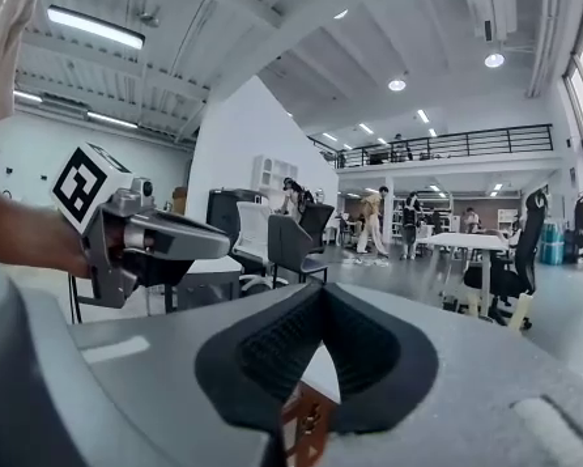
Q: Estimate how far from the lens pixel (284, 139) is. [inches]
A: About 156.6 in
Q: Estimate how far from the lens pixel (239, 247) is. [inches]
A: About 77.1 in
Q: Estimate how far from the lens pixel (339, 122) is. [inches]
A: About 263.0 in
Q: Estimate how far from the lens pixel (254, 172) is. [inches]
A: About 142.3 in
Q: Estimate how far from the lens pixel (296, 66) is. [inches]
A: About 196.5 in
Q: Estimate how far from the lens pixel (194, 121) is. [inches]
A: About 128.0 in
